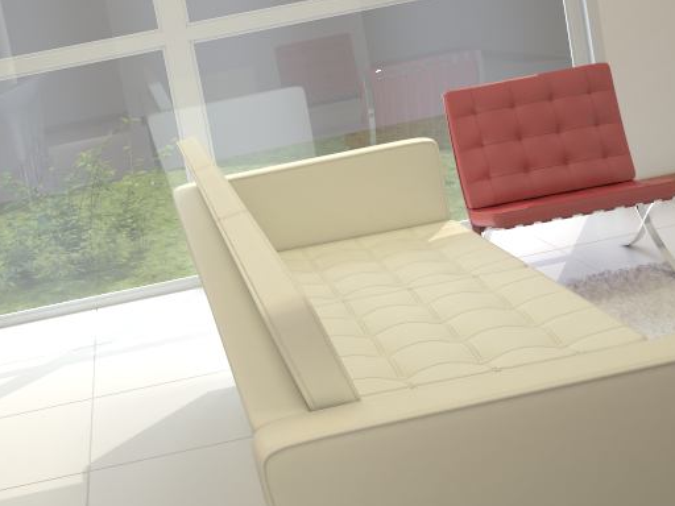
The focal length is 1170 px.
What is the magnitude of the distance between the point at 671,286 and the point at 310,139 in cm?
190

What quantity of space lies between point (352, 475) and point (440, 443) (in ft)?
0.46

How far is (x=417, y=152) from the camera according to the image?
424 centimetres

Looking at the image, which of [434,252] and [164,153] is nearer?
[434,252]

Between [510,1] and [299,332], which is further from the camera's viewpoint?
[510,1]

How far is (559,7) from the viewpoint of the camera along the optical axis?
5807 millimetres

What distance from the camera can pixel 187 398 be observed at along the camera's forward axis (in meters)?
4.22

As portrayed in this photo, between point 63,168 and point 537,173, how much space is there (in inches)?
86.9

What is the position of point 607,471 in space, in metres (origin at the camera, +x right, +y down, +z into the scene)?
(0.40, 0.32, 1.85)

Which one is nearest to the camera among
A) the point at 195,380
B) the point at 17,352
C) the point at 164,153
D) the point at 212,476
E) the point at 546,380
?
the point at 546,380

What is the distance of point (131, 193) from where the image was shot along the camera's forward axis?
18.3ft

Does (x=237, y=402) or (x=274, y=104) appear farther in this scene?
(x=274, y=104)

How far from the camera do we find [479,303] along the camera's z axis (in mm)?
3274

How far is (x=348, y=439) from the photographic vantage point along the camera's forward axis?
176 centimetres

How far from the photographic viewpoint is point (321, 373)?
1.85 metres

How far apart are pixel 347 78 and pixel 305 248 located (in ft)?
5.57

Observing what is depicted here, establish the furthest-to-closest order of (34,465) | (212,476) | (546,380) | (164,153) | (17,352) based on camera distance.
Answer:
(164,153)
(17,352)
(34,465)
(212,476)
(546,380)

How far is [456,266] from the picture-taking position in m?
3.70

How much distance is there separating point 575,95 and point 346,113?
1216mm

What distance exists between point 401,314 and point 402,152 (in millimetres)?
1099

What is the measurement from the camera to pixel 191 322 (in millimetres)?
5158

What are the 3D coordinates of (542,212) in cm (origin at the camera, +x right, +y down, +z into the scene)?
(76, -15, 446)

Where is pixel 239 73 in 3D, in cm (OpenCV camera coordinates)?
(-47, -87, 557)
